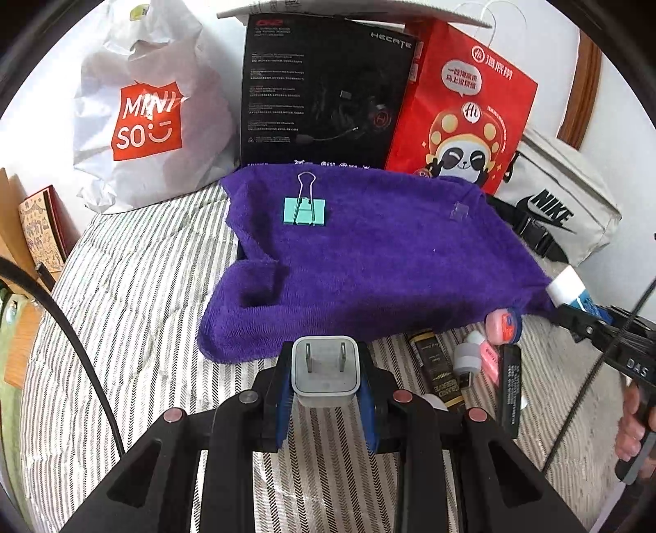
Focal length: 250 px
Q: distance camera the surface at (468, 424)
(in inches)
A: Approx. 2.3 inches
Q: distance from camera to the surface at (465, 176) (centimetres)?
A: Approx. 33.3 centimetres
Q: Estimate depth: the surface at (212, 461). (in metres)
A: Approx. 0.045 metres
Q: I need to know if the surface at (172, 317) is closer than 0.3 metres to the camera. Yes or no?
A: Yes
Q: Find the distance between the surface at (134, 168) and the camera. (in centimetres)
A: Approx. 19.6 centimetres
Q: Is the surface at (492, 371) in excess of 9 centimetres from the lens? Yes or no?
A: Yes
